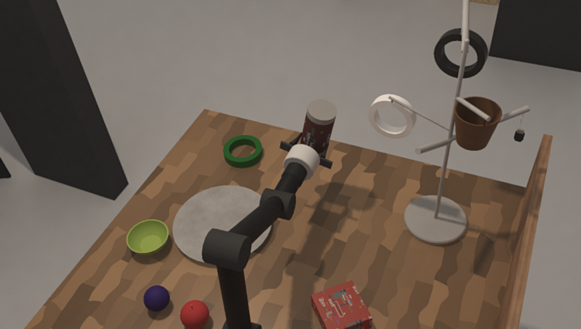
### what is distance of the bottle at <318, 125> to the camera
The bottle at <318, 125> sits about 4.2 feet away.

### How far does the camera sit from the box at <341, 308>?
That's 3.9 feet.

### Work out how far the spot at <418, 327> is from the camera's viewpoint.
About 3.9 feet from the camera.

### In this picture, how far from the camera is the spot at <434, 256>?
That's 4.3 feet.

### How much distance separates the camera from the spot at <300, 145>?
I'd estimate 4.2 feet.

